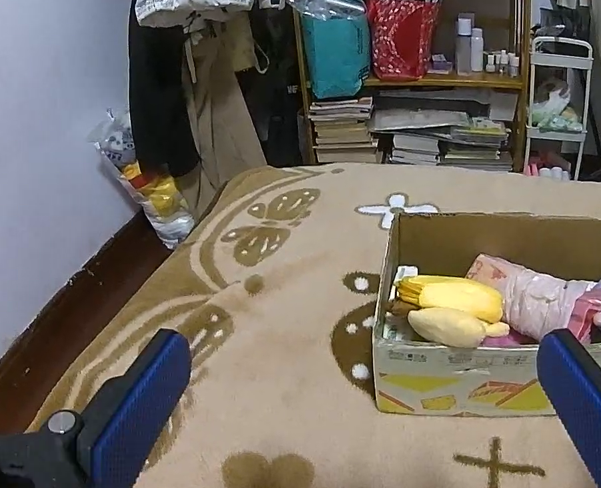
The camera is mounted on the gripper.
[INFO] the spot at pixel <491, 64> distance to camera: 108.2cm
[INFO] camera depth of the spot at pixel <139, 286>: 131.0cm
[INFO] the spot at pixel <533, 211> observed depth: 51.4cm
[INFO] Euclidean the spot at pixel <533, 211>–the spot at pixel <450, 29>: 90.7cm
